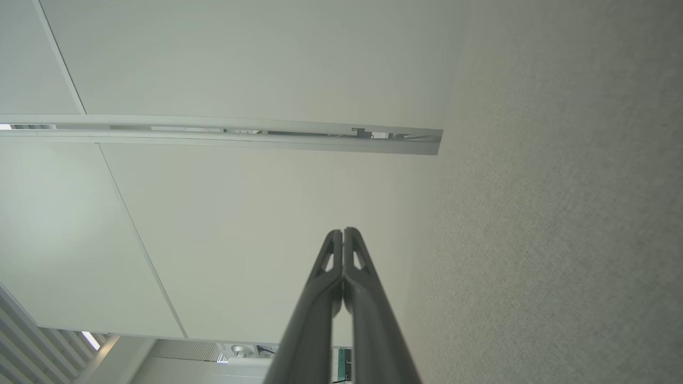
Operator: Depth of point 300,192 minus depth of point 524,344? I need it in millimetres.
Robot: 607 millimeters
Operator: Find the depth of point 175,196. I need it in millimetres.
Robot: 814 millimeters
Operator: Is distance camera to point 158,276 smaller than 2000 millimeters? Reply YES or NO.
Robot: YES
Operator: From this vantage point, how far off is point 430,95? I need it in millimetres.
Robot: 660 millimeters
